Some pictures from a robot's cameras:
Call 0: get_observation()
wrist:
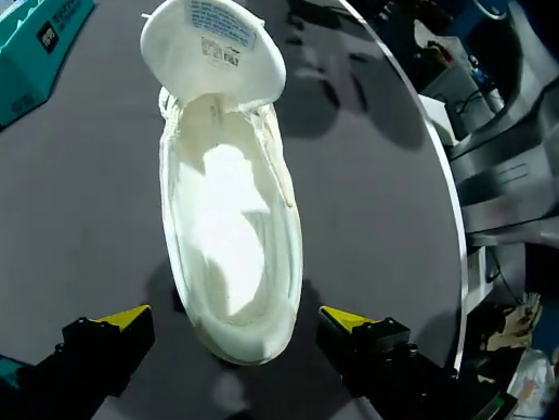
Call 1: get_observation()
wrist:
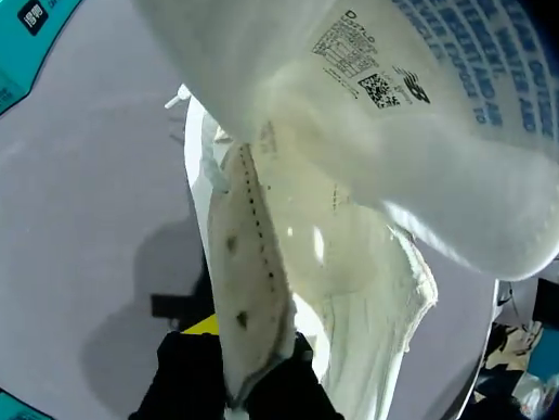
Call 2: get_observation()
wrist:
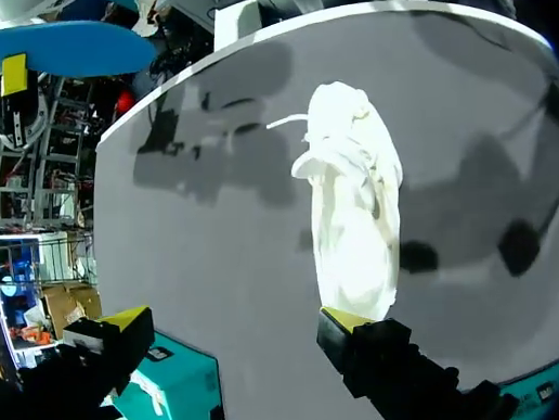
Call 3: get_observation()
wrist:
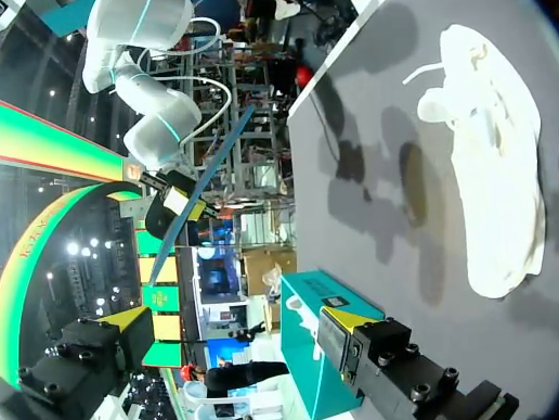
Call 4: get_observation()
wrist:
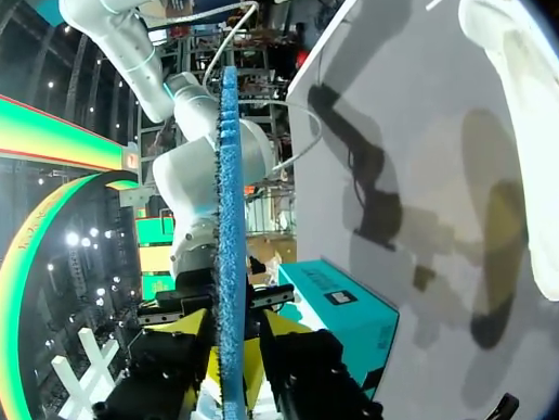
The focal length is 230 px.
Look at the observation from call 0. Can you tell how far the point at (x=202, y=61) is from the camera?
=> 0.111 m
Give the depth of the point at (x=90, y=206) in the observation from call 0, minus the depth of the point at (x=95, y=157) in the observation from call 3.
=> -4.025 m
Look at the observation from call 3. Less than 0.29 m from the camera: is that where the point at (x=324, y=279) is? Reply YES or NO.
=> NO
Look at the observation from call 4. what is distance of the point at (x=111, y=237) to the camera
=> 5.301 m
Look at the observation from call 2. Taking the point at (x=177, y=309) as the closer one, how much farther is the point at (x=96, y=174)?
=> 0.236 m
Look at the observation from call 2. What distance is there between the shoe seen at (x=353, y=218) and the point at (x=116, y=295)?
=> 0.731 m
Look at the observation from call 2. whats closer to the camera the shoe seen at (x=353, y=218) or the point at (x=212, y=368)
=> The shoe seen at (x=353, y=218)
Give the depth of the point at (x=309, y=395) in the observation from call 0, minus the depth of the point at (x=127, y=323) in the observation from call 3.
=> 0.125 m
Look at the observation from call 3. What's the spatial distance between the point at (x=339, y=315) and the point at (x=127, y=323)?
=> 0.093 m
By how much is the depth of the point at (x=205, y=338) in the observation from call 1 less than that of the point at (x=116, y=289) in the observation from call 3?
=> 5.401 m
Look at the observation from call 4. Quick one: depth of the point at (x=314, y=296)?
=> 0.432 m
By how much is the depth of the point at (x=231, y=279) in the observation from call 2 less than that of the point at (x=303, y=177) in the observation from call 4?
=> 0.445 m
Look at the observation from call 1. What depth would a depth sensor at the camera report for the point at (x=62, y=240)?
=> 0.119 m
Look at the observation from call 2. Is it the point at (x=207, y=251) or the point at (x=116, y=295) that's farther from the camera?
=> The point at (x=116, y=295)
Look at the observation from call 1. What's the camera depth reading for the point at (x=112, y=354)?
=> 0.115 m
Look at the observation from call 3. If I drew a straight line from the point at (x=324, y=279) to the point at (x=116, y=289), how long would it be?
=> 7.380 m
